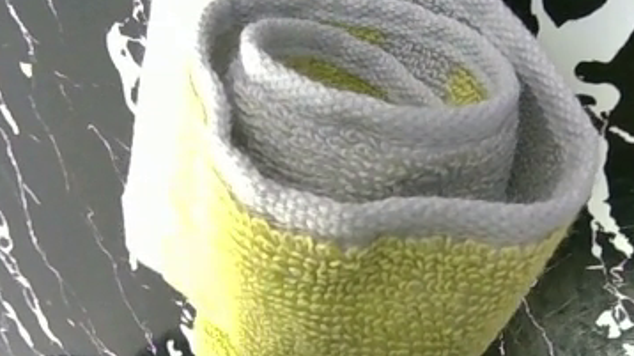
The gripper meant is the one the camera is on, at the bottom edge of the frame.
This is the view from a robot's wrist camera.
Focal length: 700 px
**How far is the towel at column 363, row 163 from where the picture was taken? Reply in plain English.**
From the viewpoint of this photo, the towel is 96mm away.

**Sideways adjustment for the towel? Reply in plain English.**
The off-center distance of the towel from the gripper centerline is 3mm to the right.

